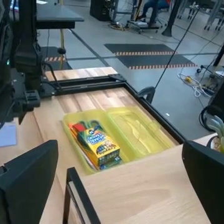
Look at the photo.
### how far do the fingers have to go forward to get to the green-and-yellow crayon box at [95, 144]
14 inches

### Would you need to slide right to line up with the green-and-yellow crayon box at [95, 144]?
no

